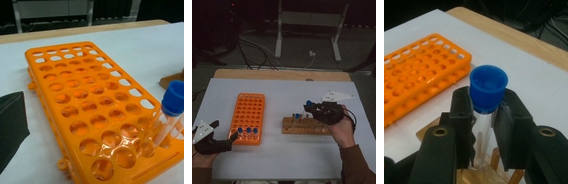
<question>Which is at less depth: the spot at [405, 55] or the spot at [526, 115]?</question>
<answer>the spot at [526, 115]</answer>
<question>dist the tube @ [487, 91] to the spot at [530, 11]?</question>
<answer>169.4 centimeters</answer>
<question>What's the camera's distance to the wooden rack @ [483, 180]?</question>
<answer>17.3 centimeters</answer>
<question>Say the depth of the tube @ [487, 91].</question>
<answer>6.9 centimeters</answer>
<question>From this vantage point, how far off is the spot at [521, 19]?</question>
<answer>160.8 centimeters</answer>
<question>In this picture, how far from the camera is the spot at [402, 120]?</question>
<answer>31.6 centimeters</answer>
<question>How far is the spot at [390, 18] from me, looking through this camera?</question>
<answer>118.9 centimeters</answer>
